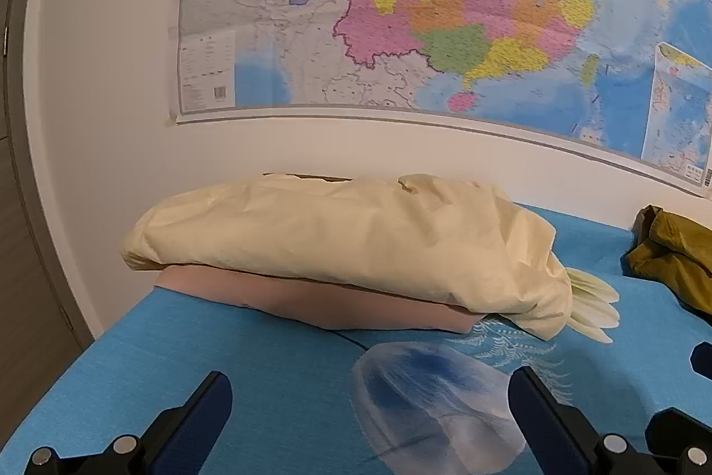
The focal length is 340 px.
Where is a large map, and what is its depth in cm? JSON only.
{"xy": [566, 14], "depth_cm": 29.4}
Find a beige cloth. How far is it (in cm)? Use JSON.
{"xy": [331, 306], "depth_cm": 27.6}
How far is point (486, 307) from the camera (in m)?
0.250
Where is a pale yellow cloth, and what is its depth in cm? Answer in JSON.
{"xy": [417, 236], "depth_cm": 26.4}
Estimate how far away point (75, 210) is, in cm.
72.1
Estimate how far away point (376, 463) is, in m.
0.180
